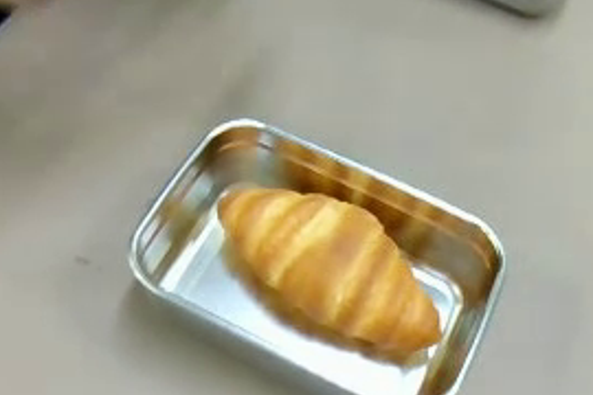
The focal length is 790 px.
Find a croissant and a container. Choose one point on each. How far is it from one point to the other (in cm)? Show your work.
Croissant: pixel (319, 251), depth ≈ 43.6 cm
Container: pixel (451, 249), depth ≈ 47.1 cm
Gap in the image plane ≈ 8.0 cm
Depth gap = 47.1 − 43.6 = 3.5 cm
Straight-line distance = √(gap in the image plane² + depth gap²) = √(8.0² + 3.5²) = 8.7 cm
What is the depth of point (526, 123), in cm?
56.6
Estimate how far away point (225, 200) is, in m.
0.472
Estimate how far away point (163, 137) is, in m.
0.514
